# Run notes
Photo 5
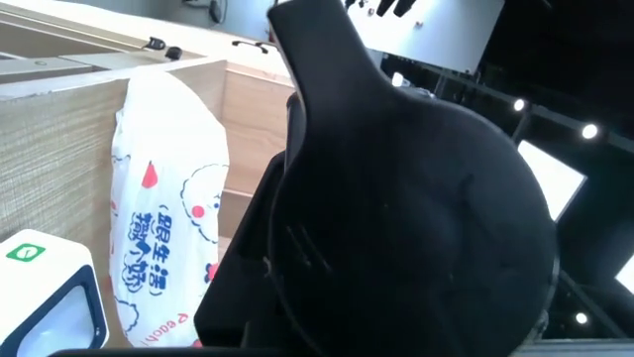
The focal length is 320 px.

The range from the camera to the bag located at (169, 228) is 0.359 meters.
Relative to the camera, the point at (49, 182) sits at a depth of 0.271 meters.
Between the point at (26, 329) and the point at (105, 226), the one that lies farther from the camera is the point at (105, 226).
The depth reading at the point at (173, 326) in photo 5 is 0.400 meters.
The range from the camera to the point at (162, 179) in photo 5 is 0.347 meters.
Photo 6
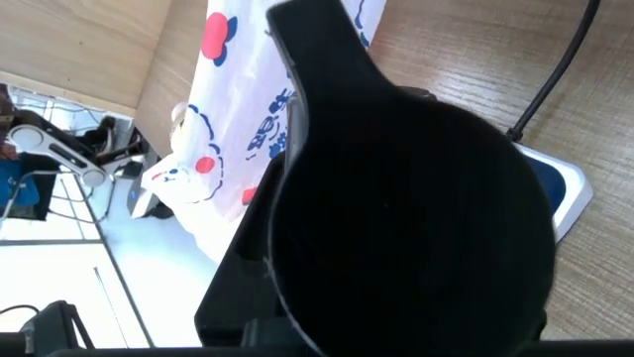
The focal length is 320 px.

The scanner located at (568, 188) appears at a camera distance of 0.134 meters.
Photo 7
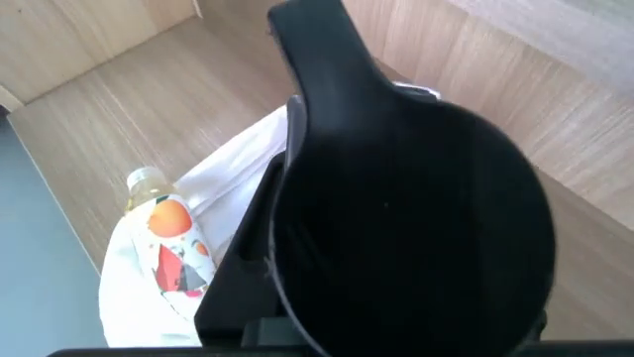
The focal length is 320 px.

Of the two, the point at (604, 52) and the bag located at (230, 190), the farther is the bag located at (230, 190).
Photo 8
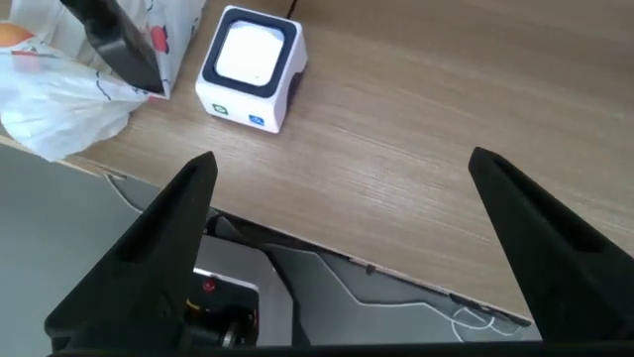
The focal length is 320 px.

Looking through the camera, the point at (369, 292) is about 1.064 meters away.
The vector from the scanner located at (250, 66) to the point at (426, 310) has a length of 0.994 meters.
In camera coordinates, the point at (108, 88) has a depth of 0.366 meters.
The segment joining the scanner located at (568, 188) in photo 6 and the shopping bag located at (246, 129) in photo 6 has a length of 0.188 meters.
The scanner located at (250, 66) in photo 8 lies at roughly 0.345 meters from the camera.
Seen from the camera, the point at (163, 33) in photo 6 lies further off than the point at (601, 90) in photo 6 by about 0.410 meters.
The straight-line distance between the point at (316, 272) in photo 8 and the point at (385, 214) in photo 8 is 0.777 meters.
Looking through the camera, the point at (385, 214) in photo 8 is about 0.359 meters away.
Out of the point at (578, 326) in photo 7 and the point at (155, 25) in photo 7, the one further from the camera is the point at (155, 25) in photo 7.
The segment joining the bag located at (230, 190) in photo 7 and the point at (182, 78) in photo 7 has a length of 0.238 meters.
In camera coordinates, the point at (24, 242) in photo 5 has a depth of 0.235 meters.
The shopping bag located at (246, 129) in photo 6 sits 0.232 meters from the camera.
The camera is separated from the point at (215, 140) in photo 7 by 0.442 meters.
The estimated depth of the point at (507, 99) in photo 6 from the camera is 0.207 meters.
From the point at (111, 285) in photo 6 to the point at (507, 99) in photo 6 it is 2.407 meters.
